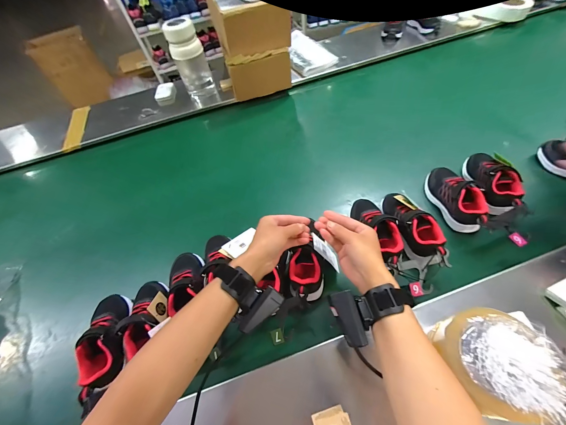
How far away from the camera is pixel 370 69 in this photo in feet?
2.93

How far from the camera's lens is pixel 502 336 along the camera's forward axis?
256mm

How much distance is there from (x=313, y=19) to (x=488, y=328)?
2283mm

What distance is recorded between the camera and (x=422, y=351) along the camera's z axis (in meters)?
0.26

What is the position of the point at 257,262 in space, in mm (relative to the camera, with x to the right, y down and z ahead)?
(-36, 72, 344)

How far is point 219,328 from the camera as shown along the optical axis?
0.991 ft

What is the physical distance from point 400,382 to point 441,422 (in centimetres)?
4.4

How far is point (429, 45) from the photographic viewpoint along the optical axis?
0.91 m

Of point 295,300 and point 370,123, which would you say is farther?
point 370,123

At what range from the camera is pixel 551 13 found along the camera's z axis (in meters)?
1.01

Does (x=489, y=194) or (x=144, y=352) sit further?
(x=489, y=194)

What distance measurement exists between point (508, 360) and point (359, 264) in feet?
0.56

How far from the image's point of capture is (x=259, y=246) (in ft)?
1.16

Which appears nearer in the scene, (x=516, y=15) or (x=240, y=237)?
(x=240, y=237)

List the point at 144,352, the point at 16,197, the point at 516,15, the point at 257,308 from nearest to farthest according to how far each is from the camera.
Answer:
the point at 144,352, the point at 257,308, the point at 16,197, the point at 516,15

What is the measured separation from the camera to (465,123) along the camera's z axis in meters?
0.71

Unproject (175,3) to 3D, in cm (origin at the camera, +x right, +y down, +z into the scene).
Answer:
(-66.1, -129.0, 149.7)

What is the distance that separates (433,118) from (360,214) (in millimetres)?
520

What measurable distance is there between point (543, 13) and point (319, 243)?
1460 millimetres

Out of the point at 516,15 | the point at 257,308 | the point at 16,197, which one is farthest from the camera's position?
the point at 516,15

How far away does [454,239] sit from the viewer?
1.612 feet

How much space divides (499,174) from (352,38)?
0.79m

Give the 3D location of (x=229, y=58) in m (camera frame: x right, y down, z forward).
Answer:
(-0.157, -0.451, 0.710)
